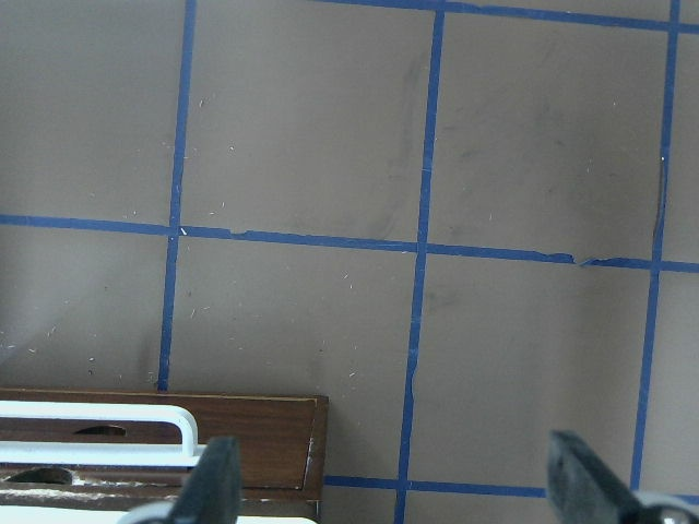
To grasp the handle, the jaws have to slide left.
